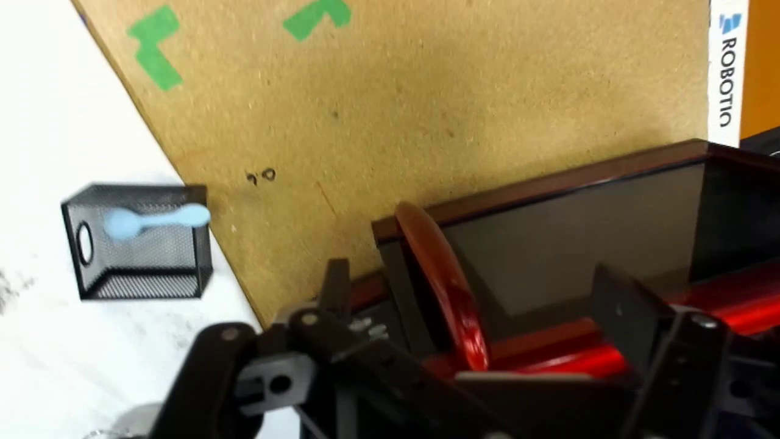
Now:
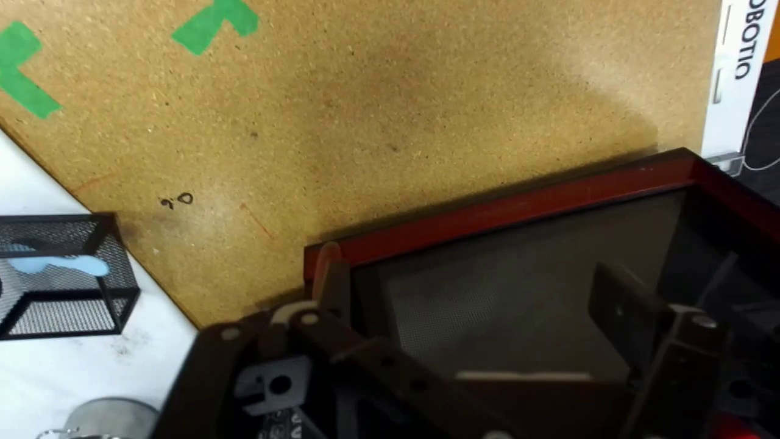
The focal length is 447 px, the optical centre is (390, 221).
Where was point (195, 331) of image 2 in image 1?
[252, 321]
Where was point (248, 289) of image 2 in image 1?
[309, 275]
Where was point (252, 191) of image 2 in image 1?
[327, 169]
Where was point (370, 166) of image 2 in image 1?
[430, 149]
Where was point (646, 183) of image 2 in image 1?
[671, 155]
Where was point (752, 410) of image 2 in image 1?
on the gripper
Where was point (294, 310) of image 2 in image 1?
on the gripper
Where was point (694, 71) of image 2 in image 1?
[693, 75]
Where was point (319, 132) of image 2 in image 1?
[389, 115]
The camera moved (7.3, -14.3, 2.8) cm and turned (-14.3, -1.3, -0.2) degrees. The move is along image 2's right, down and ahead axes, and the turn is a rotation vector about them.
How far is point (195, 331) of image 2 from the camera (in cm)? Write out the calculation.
In image 1: (252, 321)
Lens distortion: small
Corrected for the turn = (252, 321) rotated by (14.3, 1.3, 0.2) degrees = (266, 207)
Shift in y = 207 - 331 = -124 px
Pixels from centre = 207 - 221 = -14 px
Depth = (focal length * move down - pixels from centre * move ahead) / shift = (447 * (-14.3) - (-14) * 2.8) / (-124) = (-6392.1 - (-39.2)) / (-124) = -6352.9 / (-124) = 51.2 cm
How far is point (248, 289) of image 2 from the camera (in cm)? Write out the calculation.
In image 1: (309, 275)
Lens distortion: small
Corrected for the turn = (309, 275) rotated by (14.3, 1.3, 0.2) degrees = (319, 163)
Shift in y = 163 - 289 = -126 px
Pixels from centre = 163 - 221 = -58 px
Depth = (focal length * move down - pixels from centre * move ahead) / shift = (447 * (-14.3) - (-58) * 2.8) / (-126) = (-6392.1 - (-162.4)) / (-126) = -6229.7 / (-126) = 49.4 cm
